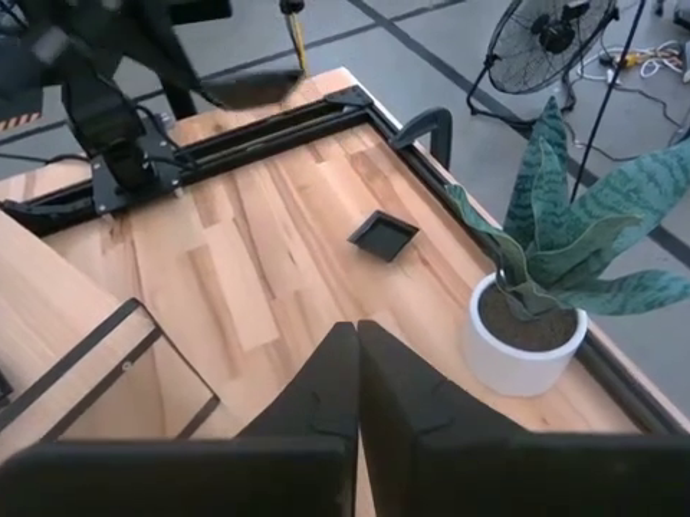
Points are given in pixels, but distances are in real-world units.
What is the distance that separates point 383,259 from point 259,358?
0.601 ft

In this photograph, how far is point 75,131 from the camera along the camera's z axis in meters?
0.546

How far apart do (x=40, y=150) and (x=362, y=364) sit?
2.671 m

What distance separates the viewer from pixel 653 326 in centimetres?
141.5

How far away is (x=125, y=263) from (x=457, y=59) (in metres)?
2.370

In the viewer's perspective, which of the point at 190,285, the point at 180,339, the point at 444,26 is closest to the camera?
the point at 180,339

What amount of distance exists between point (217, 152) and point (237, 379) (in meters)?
0.383

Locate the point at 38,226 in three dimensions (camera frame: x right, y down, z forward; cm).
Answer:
(-43.1, -4.5, 62.2)

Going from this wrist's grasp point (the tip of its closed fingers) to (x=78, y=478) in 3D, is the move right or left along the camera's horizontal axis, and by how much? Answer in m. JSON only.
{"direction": "left", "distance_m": 0.023}

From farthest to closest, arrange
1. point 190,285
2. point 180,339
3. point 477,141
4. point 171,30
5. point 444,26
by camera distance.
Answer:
point 444,26 > point 477,141 > point 190,285 > point 180,339 > point 171,30

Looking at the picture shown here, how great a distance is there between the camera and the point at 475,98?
2.252m

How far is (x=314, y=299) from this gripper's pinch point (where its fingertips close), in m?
0.419

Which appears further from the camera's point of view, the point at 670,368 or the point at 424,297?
the point at 670,368

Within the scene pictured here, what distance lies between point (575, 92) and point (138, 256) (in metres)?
2.217

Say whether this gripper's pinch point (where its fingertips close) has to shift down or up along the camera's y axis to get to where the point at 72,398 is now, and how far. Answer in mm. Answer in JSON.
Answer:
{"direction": "down", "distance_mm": 77}

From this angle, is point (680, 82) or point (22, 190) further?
point (680, 82)

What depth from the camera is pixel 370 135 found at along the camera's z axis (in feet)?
2.352

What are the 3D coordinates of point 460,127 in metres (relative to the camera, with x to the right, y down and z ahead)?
(0.514, -0.589, 2.130)

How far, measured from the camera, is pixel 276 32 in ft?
9.640

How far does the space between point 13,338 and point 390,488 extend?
0.376m

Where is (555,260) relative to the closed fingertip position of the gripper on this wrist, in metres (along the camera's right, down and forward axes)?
(0.145, -0.018, 0.229)

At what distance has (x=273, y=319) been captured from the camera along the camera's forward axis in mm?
513

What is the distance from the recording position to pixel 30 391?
0.899 ft

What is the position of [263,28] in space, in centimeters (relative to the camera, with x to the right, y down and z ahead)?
(-52.9, -149.5, 299.0)

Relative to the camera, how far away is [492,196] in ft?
6.002

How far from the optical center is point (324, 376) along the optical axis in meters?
0.075
